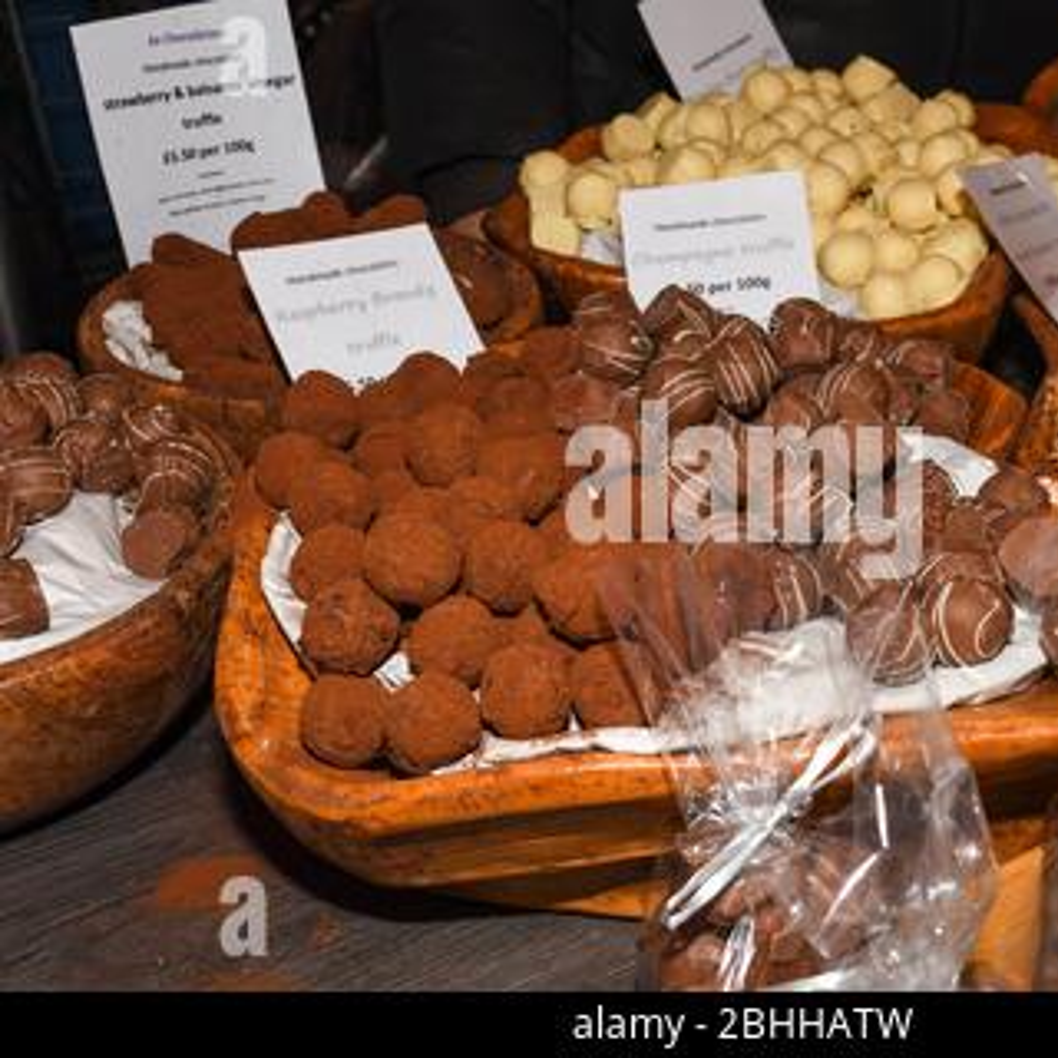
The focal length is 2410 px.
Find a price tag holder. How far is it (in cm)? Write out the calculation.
Pixel: (362, 302)
Edges: (249, 285), (467, 312)
Span in the image = √((467 - 249)² + (312 - 285)²) = 220 px
Real span ≈ 8.9 cm
Depth = focal length × real span / span in the image = 2410 × 8.9 / 220 = 97.5 cm
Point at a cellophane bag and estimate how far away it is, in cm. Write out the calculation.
Pixel: (798, 798)
Edges: (659, 547), (907, 990)
Span in the image = √((907 - 659)² + (990 - 547)²) = 508 px
Real span ≈ 15.8 cm
Depth = focal length × real span / span in the image = 2410 × 15.8 / 508 = 75.0 cm
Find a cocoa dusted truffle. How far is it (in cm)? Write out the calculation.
Pixel: (348, 629)
Edges: (302, 629), (395, 626)
Span in the image = √((395 - 302)² + (629 - 626)²) = 93 px
Real span ≈ 3.1 cm
Depth = focal length × real span / span in the image = 2410 × 3.1 / 93 = 80.3 cm
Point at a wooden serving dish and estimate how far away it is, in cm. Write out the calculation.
Pixel: (262, 408)
Edges: (87, 371), (540, 315)
Span in the image = √((540 - 87)² + (371 - 315)²) = 456 px
Real span ≈ 18.4 cm
Depth = focal length × real span / span in the image = 2410 × 18.4 / 456 = 97.2 cm
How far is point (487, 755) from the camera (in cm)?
77.5
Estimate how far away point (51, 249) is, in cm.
112.6
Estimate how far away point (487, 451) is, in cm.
85.3
